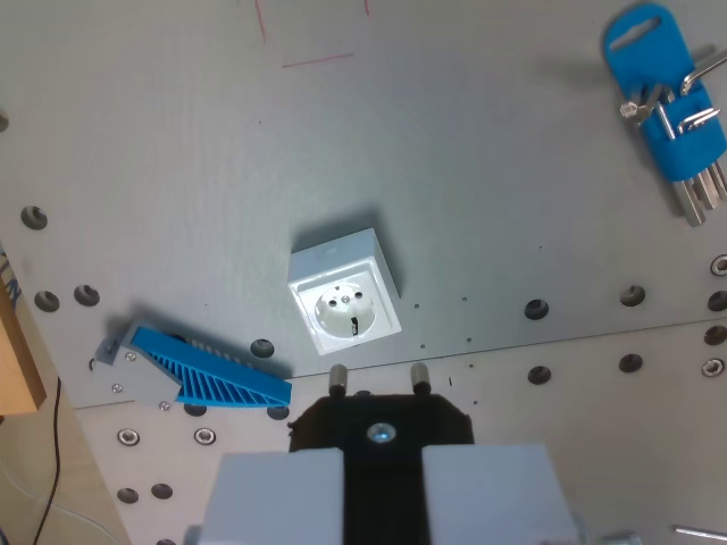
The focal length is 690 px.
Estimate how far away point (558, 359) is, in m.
0.536
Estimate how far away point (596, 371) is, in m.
0.543
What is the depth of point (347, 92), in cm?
43.7
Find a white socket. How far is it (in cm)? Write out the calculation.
Position in the image: (339, 278)
Endpoints: (327, 242), (360, 343)
Size in the image = sqrt((360 - 327)^2 + (343 - 242)^2) = 106 px
Real size ≈ 7.4 cm
Distance from the camera = focal length * real size / size in the image = 690 * 7.4 / 106 = 48.2 cm
